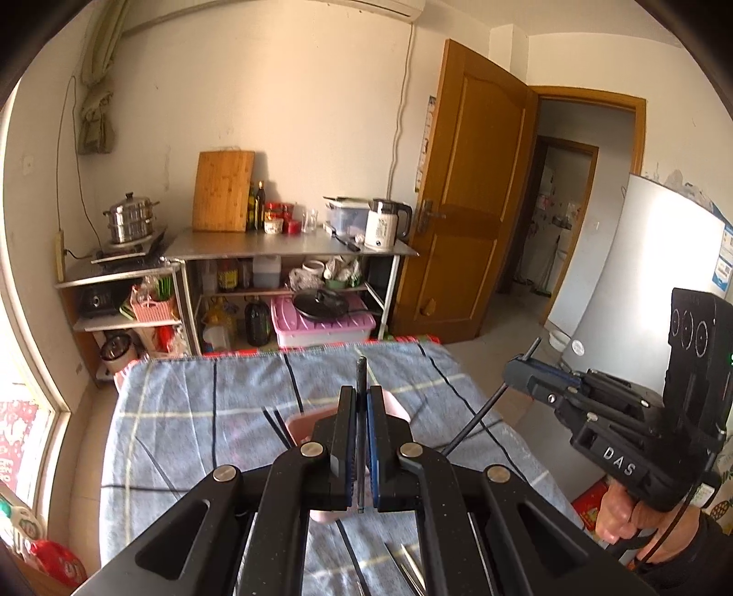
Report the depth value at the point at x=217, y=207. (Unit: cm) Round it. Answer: 125 centimeters
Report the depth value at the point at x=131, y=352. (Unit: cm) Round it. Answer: 113 centimeters
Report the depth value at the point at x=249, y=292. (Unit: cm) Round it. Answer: 147 centimeters
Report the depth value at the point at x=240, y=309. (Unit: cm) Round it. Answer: 160 centimeters
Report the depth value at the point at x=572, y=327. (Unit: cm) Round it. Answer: 226 centimeters
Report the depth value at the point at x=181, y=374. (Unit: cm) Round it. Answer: 49 centimeters
